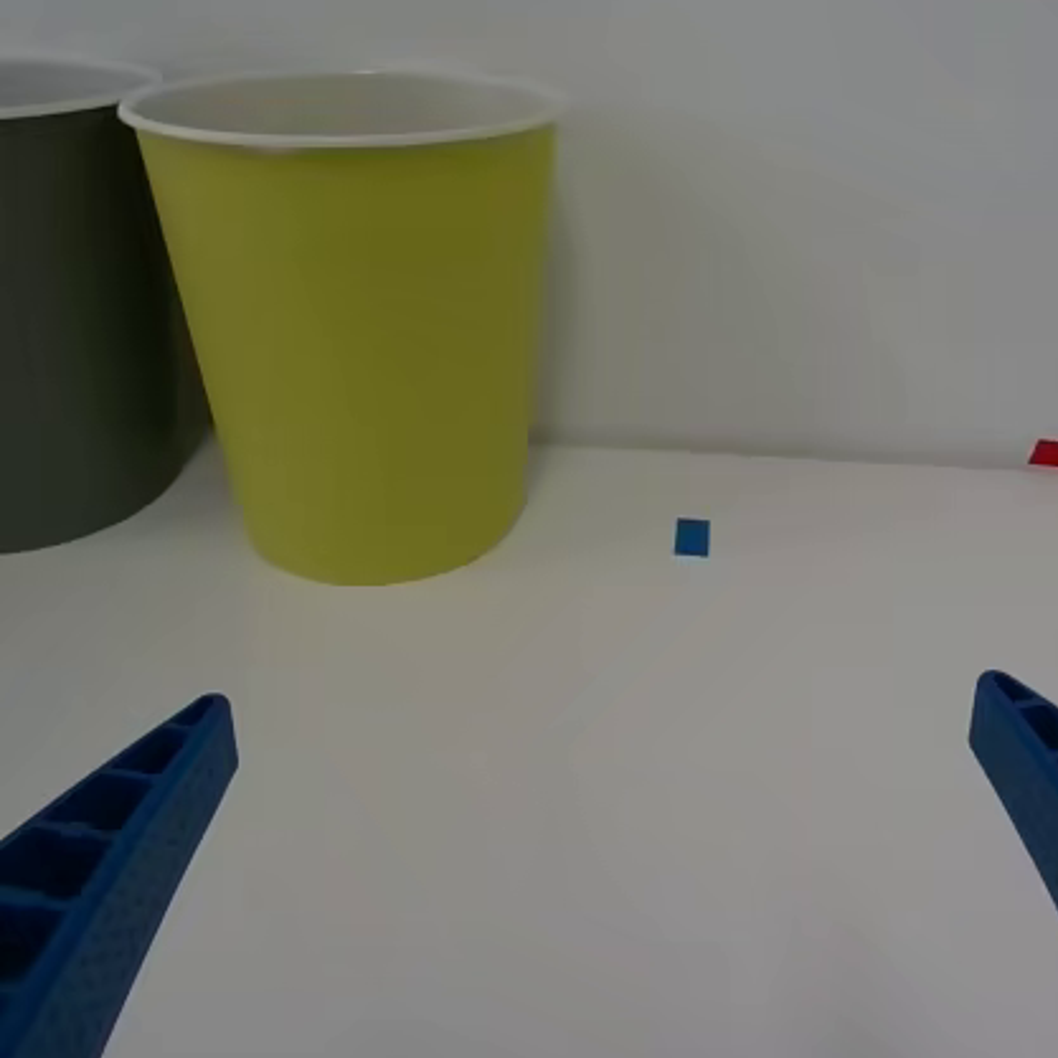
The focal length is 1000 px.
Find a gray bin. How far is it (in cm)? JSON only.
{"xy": [100, 381], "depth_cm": 51.0}
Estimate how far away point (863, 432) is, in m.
0.642
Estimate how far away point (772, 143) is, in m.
0.566
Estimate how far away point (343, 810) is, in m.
0.377
